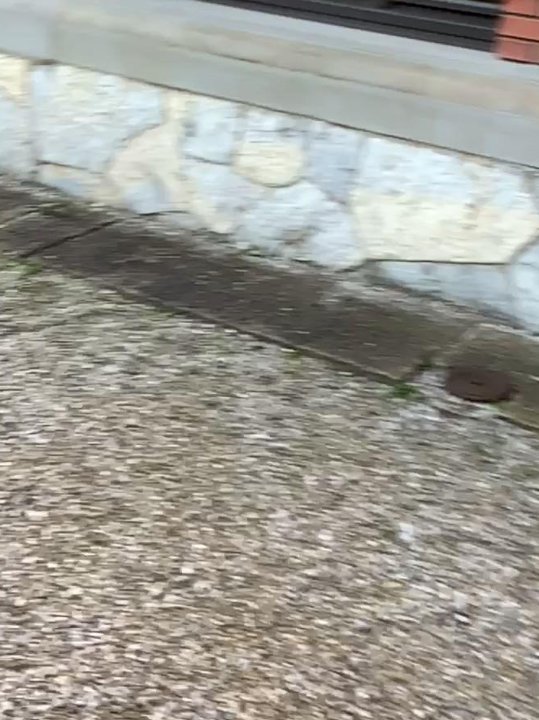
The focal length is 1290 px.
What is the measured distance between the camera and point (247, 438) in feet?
11.2

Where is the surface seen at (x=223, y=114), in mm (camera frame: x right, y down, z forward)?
(-169, -902, 4688)

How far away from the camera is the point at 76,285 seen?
4277 millimetres

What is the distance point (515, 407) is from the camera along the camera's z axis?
3768 millimetres

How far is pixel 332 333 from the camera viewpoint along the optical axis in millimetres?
4081

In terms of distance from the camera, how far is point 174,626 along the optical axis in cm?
261

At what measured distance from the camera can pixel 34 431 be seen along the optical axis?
3.31m

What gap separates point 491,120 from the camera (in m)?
4.16

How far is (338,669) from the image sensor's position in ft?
8.37

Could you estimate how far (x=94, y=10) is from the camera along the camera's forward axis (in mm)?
4857

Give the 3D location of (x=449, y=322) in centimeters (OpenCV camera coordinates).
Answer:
(58, -12, 422)

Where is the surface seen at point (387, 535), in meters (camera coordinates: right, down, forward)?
(0.27, 0.40, 3.04)
